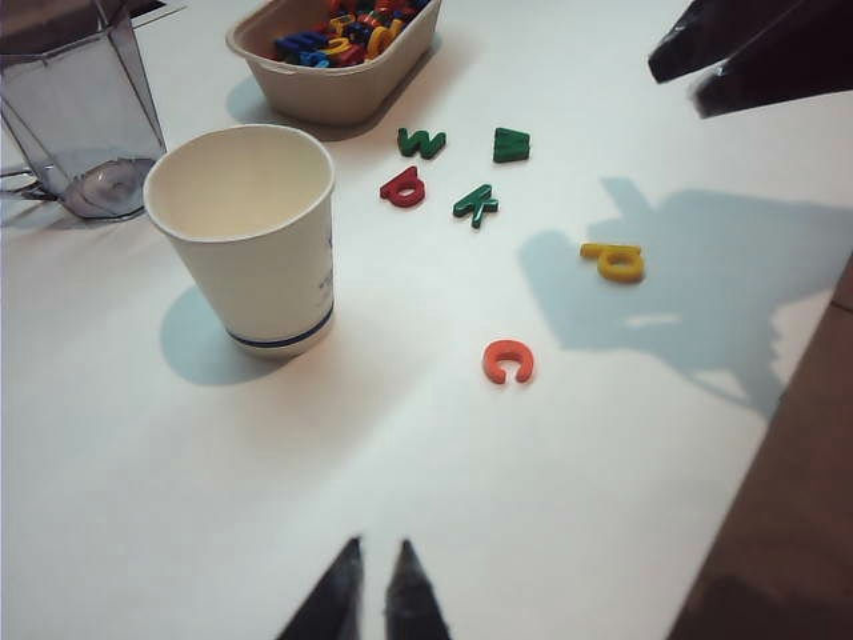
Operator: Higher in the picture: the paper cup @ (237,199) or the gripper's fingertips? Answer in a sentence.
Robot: The paper cup @ (237,199) is higher in the picture.
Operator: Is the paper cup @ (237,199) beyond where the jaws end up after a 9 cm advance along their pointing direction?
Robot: yes
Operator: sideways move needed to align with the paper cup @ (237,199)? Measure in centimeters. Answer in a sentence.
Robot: Taken left-right from the claw, the paper cup @ (237,199) is located 8.4 cm left.
